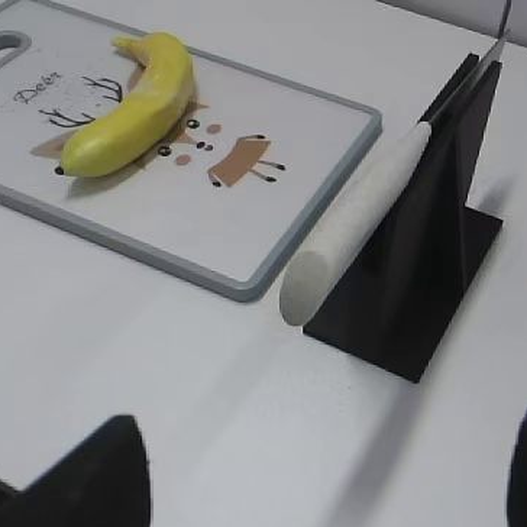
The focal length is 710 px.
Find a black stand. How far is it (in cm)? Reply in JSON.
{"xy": [388, 312], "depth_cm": 40.5}
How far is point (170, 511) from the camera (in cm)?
35.7
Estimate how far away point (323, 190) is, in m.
0.506
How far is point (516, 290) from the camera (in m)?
0.463
